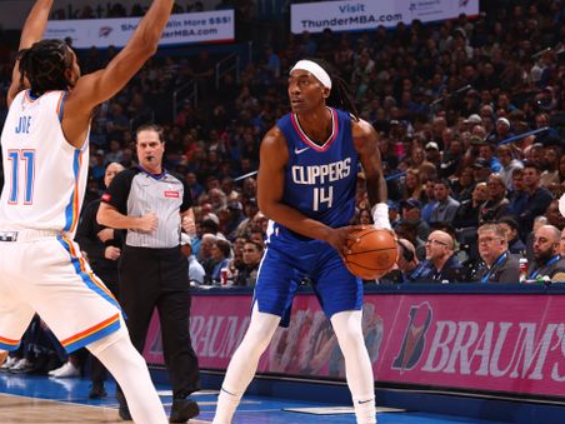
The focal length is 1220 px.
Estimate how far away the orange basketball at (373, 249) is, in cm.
668.0
